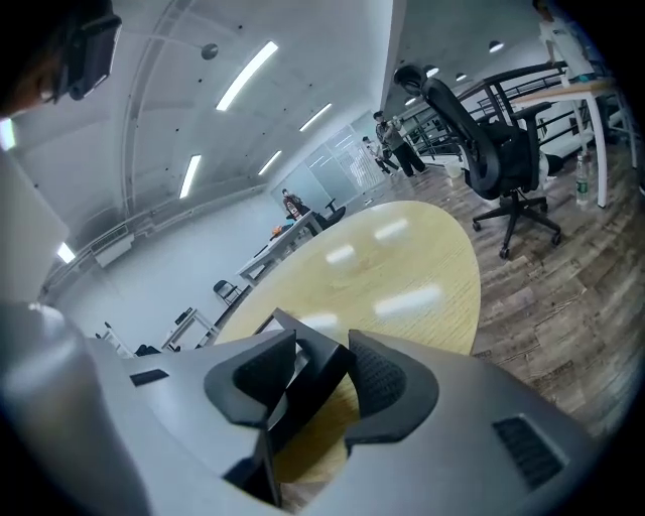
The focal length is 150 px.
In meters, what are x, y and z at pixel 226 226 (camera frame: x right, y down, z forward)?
(-3.148, -0.978, 4.581)

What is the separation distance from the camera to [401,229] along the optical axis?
221 millimetres

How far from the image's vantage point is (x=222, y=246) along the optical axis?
13.973ft

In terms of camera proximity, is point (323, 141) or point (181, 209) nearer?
point (181, 209)

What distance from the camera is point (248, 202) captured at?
562.1 cm

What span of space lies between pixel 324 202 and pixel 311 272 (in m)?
6.124

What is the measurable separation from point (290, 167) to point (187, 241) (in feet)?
14.965

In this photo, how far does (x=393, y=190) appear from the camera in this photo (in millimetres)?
3197

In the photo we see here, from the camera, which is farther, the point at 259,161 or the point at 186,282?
the point at 259,161

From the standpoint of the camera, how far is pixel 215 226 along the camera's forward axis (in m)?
4.267

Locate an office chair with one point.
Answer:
[493, 141]

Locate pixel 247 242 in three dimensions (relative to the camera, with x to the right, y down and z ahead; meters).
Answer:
(-2.552, -0.457, 5.019)

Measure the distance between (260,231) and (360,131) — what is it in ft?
16.743

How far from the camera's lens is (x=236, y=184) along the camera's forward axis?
15.967 ft

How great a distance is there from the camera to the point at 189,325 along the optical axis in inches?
71.67

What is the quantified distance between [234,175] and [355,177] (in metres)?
4.657

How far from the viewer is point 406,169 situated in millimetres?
3101
